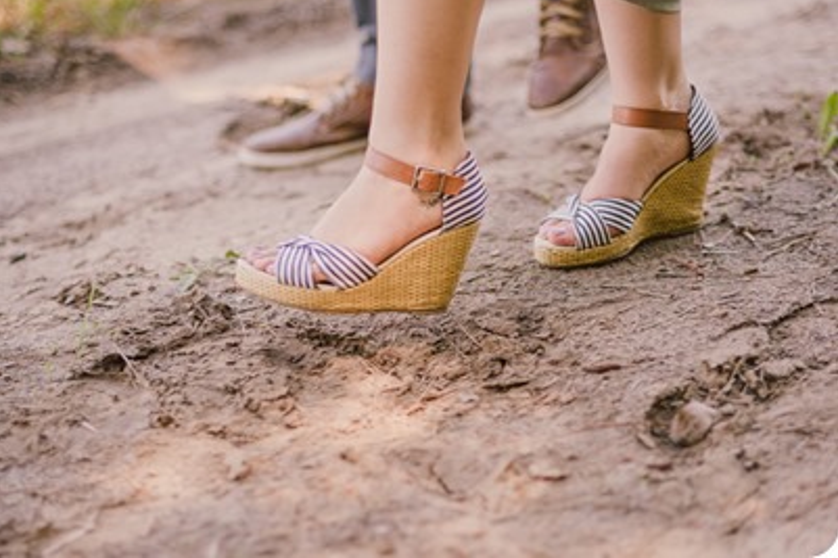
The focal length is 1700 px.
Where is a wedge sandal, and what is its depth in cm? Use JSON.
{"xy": [393, 274], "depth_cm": 141.8}
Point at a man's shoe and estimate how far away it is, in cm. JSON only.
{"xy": [320, 132], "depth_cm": 202.8}
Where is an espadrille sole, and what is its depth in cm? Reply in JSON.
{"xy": [387, 287], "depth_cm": 142.2}
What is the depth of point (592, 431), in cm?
128.1
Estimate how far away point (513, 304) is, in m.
1.485
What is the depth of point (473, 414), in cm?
131.9
